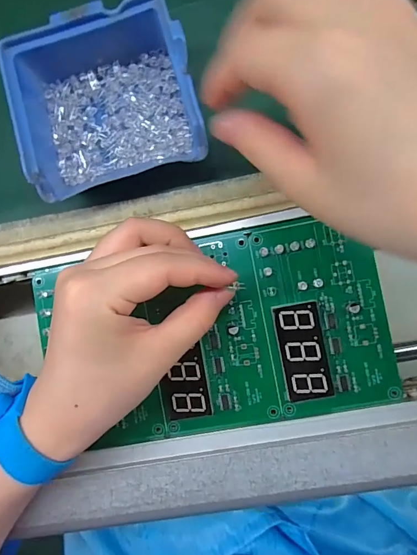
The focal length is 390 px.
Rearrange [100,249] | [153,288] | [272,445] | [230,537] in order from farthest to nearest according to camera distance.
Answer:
1. [230,537]
2. [272,445]
3. [100,249]
4. [153,288]

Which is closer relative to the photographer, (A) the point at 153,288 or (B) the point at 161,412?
(A) the point at 153,288

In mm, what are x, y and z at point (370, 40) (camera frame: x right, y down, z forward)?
(49, -72, 118)

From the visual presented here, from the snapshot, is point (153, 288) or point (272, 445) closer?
point (153, 288)

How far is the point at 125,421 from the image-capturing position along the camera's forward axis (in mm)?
263

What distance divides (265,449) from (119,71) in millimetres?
259

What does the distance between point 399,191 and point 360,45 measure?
46 mm

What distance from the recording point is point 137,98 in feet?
0.827

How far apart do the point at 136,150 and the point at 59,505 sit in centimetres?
23.5

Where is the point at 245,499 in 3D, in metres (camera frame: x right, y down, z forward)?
(0.023, 0.138, 0.245)

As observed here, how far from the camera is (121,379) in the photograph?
0.186 meters

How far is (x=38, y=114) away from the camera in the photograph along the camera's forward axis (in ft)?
0.782

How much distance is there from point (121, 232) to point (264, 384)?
0.135m

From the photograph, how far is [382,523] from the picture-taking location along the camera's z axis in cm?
39.0

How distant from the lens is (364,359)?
253mm

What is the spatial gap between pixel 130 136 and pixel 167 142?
26 millimetres

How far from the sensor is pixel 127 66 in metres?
0.253

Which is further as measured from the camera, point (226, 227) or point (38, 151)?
point (226, 227)

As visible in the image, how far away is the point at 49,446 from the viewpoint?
192 mm

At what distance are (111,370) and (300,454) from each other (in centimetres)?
13.5

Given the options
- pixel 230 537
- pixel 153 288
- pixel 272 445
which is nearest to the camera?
pixel 153 288

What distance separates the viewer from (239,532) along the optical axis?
1.138 feet

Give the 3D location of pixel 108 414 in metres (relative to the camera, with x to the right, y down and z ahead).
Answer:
(-0.049, 0.066, 0.191)
